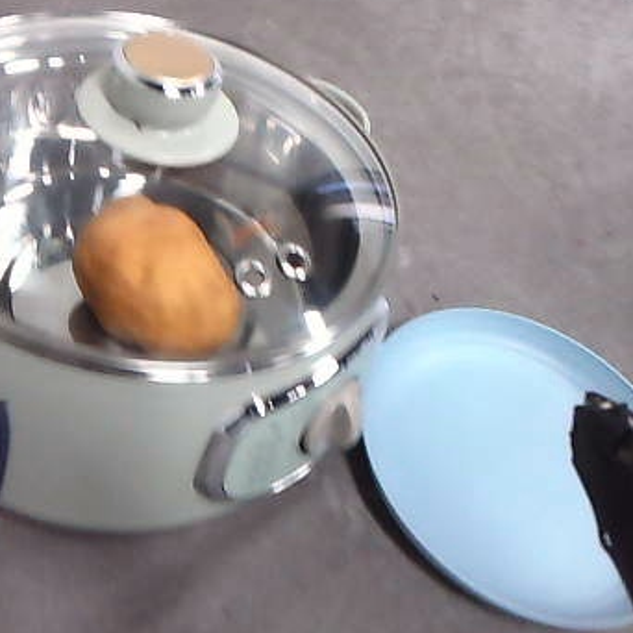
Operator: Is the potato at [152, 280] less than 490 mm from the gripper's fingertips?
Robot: Yes
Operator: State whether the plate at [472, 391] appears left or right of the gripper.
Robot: Right
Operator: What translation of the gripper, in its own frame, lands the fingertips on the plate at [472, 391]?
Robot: 110 mm right / 189 mm down / 342 mm forward
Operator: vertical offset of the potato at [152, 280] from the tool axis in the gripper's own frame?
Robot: 73 mm down
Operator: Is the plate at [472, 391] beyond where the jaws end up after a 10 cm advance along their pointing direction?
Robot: Yes
